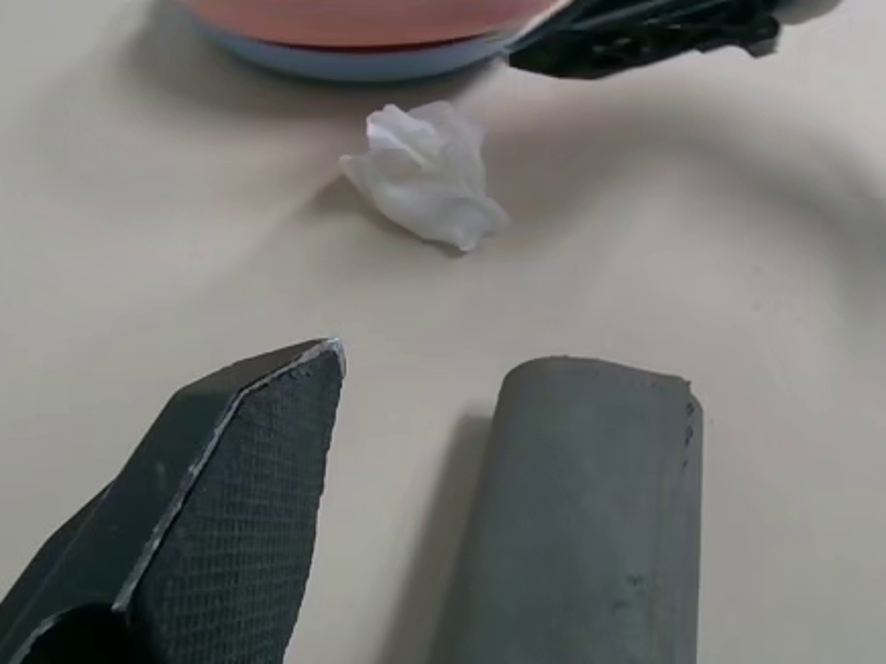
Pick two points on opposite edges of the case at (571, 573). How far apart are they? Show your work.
Real size ≈ 5.6 cm
Opposite edges: (455, 569), (699, 578)
Size in pixels = sqrt((699 - 455)^2 + (578 - 569)^2) = 244 px
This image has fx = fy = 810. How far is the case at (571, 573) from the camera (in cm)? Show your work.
Distance = focal length * real size / size in pixels = 810 * 5.6 / 244 = 18.6 cm
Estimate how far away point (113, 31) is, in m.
0.41
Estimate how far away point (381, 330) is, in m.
0.27
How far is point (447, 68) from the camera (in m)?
0.38
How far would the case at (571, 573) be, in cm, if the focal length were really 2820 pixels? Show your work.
Distance = focal length * real size / size in pixels = 2820 * 5.6 / 244 = 64.7 cm
